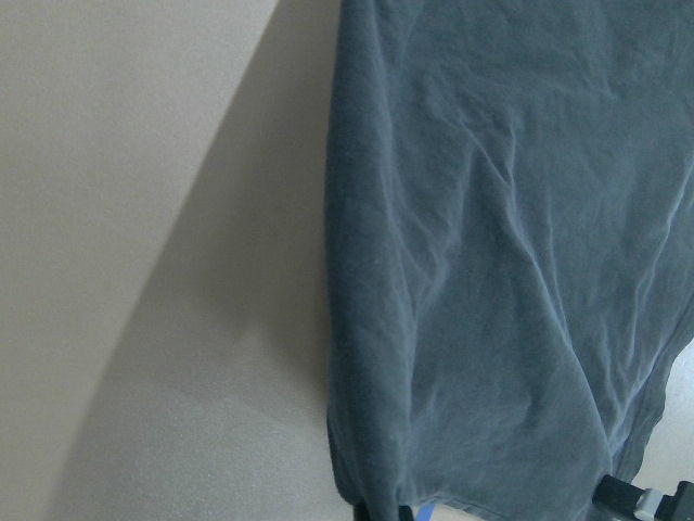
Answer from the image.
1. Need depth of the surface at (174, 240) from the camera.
17.9 cm
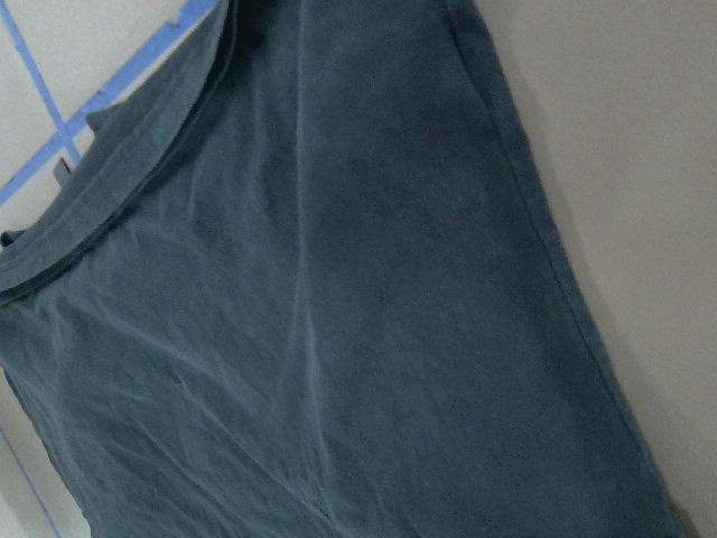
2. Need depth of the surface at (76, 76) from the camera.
30.1 cm
